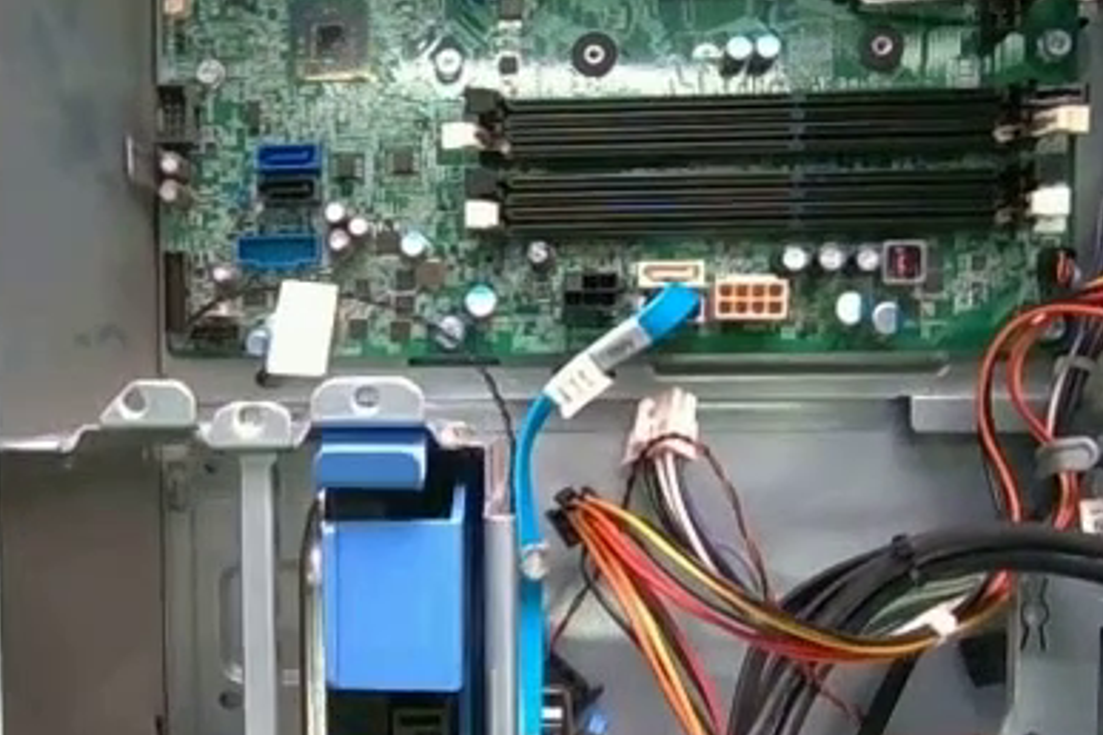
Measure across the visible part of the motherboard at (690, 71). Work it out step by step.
True span ≈ 24.6 cm
Opposite edges: (161, 71), (1078, 71)
Span in pixels = 1078 - 161 = 917 px
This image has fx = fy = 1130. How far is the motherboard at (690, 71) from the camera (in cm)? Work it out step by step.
Depth = focal length × true span / span in pixels = 1130 × 24.6 / 917 = 30.3 cm
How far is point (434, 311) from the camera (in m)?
0.310
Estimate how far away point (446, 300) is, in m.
0.310
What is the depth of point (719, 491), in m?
0.317
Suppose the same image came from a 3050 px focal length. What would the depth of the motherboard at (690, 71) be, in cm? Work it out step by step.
Depth = focal length × true span / span in pixels = 3050 × 24.6 / 917 = 81.8 cm
